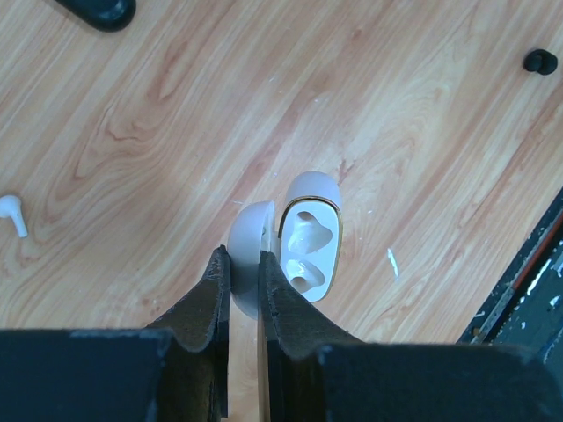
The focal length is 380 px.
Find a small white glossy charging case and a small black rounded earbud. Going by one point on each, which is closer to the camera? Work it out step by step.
Small white glossy charging case: at (311, 236), depth ≈ 14.1 cm
Small black rounded earbud: at (540, 61), depth ≈ 33.9 cm
Comparison: 14.1 < 33.9
Closer: small white glossy charging case
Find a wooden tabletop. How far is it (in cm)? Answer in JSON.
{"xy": [135, 132], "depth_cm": 28.3}
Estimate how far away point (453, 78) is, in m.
0.332
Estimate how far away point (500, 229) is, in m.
0.366
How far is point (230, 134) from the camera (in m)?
0.298
